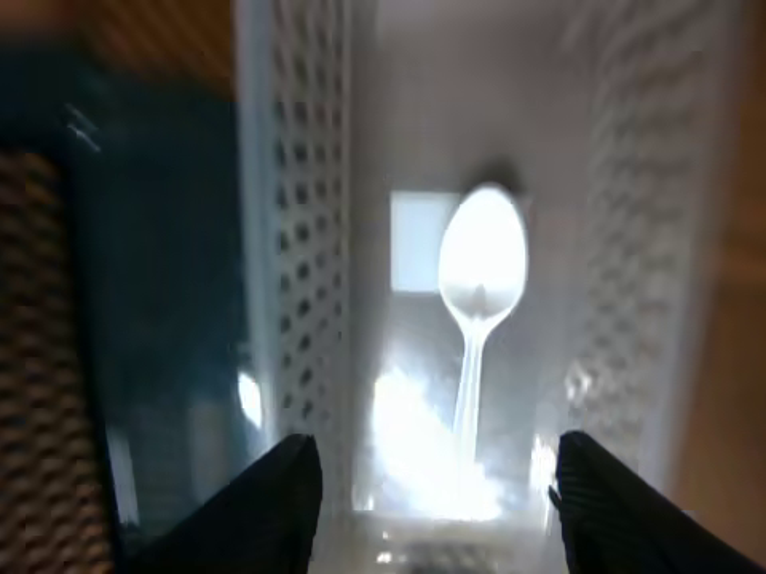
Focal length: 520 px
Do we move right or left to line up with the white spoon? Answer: right
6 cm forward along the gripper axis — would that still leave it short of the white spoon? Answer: Yep.
